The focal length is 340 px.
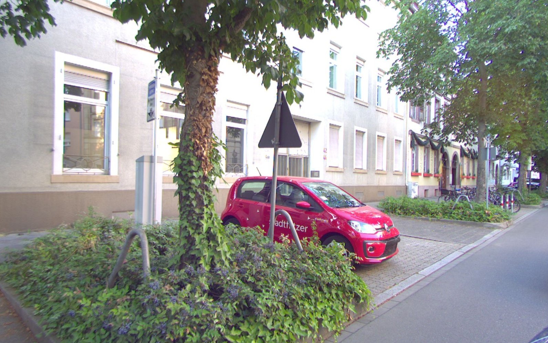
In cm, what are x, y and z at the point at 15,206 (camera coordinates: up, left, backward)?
(-68, 531, -682)

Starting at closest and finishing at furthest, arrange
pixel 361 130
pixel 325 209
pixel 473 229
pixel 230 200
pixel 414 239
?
pixel 325 209
pixel 230 200
pixel 414 239
pixel 473 229
pixel 361 130

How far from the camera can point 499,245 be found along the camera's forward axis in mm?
8015

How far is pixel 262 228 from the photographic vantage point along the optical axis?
6.50 metres

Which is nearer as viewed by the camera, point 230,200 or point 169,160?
point 230,200

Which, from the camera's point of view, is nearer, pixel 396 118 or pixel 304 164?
pixel 304 164

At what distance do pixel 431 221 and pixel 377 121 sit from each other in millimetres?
8687

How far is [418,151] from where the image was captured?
24.5m

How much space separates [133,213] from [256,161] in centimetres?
682

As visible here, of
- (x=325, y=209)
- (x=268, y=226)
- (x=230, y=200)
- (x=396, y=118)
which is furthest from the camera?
(x=396, y=118)

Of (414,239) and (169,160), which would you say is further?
(169,160)

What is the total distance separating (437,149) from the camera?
27821 mm

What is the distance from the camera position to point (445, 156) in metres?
29.9

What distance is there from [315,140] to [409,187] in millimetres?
10222

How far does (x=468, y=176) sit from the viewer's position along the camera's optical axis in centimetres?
3477

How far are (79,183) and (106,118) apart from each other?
1710mm

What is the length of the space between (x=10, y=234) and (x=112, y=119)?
10.7 feet

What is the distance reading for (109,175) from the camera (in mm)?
8306

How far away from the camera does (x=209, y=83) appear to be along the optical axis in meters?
3.27

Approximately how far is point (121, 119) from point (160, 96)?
4.48 ft

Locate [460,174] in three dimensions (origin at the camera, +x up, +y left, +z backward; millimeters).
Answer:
(-254, -17502, -32971)

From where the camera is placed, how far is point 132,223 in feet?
19.4

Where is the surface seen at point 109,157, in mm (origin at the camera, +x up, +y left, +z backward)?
(331, 4108, -8377)
